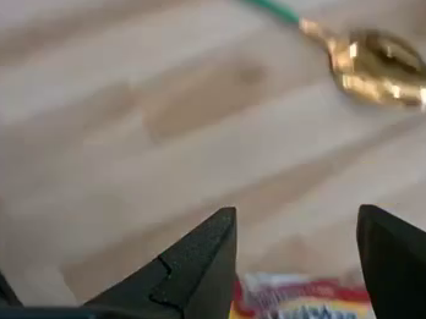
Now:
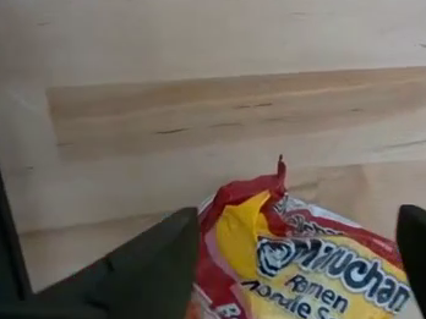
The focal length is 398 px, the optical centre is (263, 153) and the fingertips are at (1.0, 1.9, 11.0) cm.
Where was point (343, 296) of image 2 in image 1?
out of view
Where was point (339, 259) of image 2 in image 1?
[297, 314]
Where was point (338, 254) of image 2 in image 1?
[295, 311]
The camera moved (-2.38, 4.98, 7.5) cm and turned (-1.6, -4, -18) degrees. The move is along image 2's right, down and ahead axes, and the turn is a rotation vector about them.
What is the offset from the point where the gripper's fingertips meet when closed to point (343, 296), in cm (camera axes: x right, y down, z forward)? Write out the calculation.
Match in image 1: out of view, so can't triangulate
Depth ≈ 16.5 cm
Right of the camera = (x − centre x) × depth ÷ focal length = (343 − 263) × 16.5 ÷ 398 = 3.3 cm
Down from the camera = (y − centre y) × depth ÷ focal length = (296 − 153) × 16.5 ÷ 398 = 5.9 cm
Offset = (right, down, depth) − fingertips = (3.3, 5.9, 16.5) − (1.0, 1.9, 11.0) = (2.3, 4.0, 5.5) cm
Between the fingers? no
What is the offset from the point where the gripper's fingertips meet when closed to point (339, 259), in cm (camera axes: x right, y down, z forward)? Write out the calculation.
Match in image 1: (297, 314)
Lens distortion: small
Without the rotation = (297, 314) rotated by (1.6, 4, 18) degrees = (275, 309)
Shift in x = 275 − 339 = -64 px
Pixels from centre = 275 − 263 = 12 px
Depth = (focal length × move right − pixels from centre × move ahead) ÷ shift = (398 × (-2.38) − 12 × 7.5) ÷ (-64) = (-947.24 − 90) ÷ (-64) = -1037.24 ÷ (-64) = 16.2 cm
Right of the camera = (x − centre x) × depth ÷ focal length = (339 − 263) × 16.2 ÷ 398 = 3.1 cm
Down from the camera = (y − centre y) × depth ÷ focal length = (259 − 153) × 16.2 ÷ 398 = 4.3 cm
Offset = (right, down, depth) − fingertips = (3.1, 4.3, 16.2) − (1.0, 1.9, 11.0) = (2.1, 2.4, 5.2) cm
Between the fingers? no
